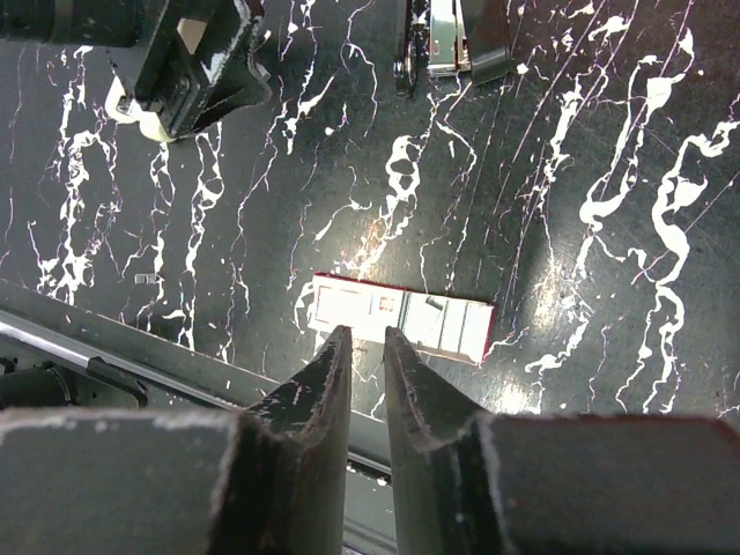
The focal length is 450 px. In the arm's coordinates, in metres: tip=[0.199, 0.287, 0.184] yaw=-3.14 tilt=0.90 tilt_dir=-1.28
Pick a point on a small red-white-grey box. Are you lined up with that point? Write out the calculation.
Small red-white-grey box: at (399, 318)
Where the gripper would land, going straight down: (457, 305)
Offset right in the image: about -0.039 m
Offset up in the image: about -0.009 m
Image right, in the arm's axes = (cos(yaw), sin(yaw)) = (cos(-3.14), sin(-3.14)) = (-1.000, -0.002)
Image up, in the arm's axes = (-sin(yaw), cos(yaw)) = (0.002, -1.000)
Move = offset right * image right + offset up * image up = -0.039 * (-1.000, -0.002) + (-0.009) * (0.002, -1.000) = (0.039, 0.009) m
New position = tip + move = (0.199, 0.287) + (0.039, 0.009) = (0.238, 0.296) m
Length of the move = sqrt(0.039^2 + 0.009^2) = 0.040 m
Lined up (within 0.02 m)? 0.040 >= 0.02, so no
